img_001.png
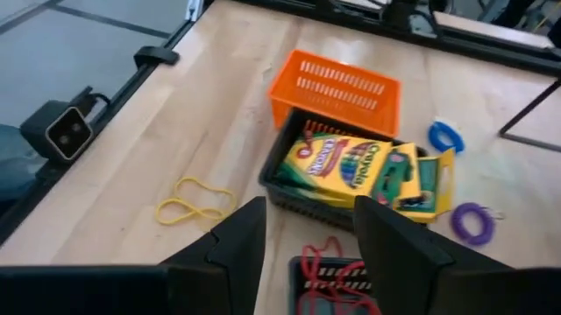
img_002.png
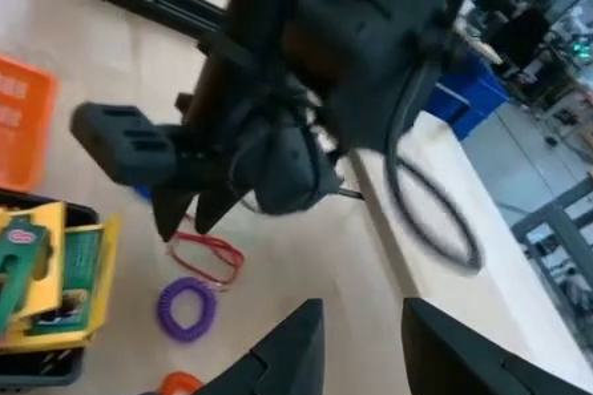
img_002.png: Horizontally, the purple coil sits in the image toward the left.
